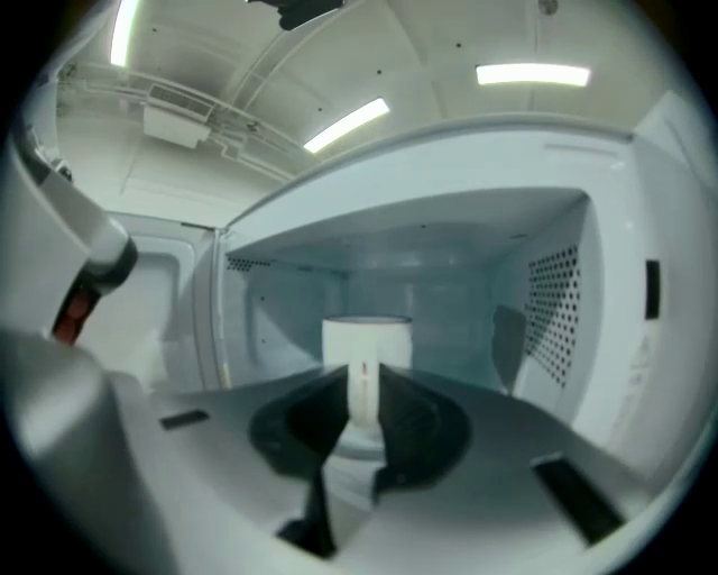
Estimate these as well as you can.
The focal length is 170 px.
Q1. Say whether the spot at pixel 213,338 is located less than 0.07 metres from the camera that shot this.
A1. No

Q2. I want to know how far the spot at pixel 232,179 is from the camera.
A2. 2.36 metres

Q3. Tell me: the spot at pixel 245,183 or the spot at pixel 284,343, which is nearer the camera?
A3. The spot at pixel 284,343

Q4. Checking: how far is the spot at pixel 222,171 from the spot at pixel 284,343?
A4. 3.71 metres

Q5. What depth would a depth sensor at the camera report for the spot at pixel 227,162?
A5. 2.21 metres

